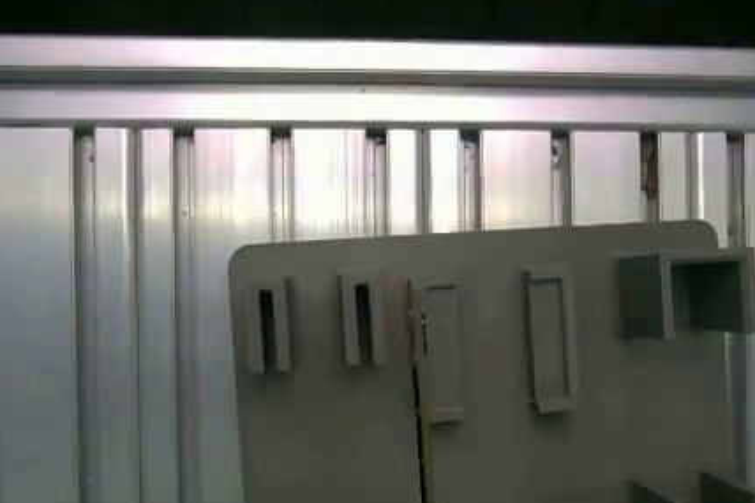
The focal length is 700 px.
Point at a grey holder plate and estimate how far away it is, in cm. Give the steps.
Position in the image: (563, 417)
Opposite edges: (243, 456), (731, 432)
Size in pixels = √((731 - 243)² + (456 - 432)²) = 489 px
Actual size ≈ 20.8 cm
Distance = focal length × actual size / size in pixels = 700 × 20.8 / 489 = 29.8 cm
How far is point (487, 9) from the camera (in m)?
1.127
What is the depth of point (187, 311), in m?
0.289
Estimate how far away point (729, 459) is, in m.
0.300
